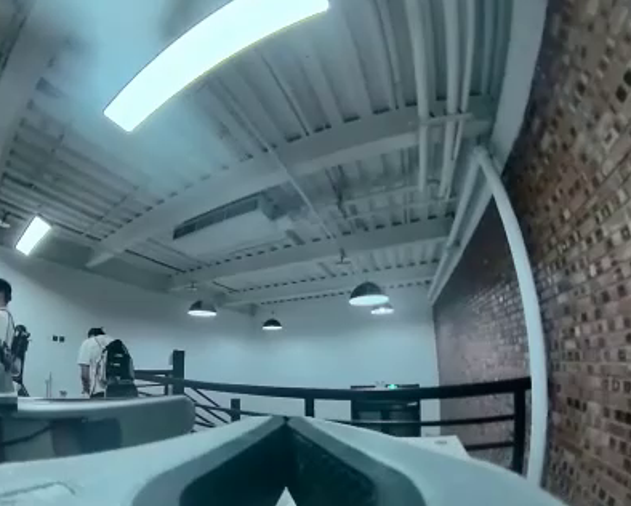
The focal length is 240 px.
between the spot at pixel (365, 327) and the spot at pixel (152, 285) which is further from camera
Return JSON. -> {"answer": "spot at pixel (365, 327)"}
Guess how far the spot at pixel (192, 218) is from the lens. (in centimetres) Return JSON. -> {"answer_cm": 288}
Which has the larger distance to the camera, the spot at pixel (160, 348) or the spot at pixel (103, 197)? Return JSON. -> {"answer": "spot at pixel (160, 348)"}
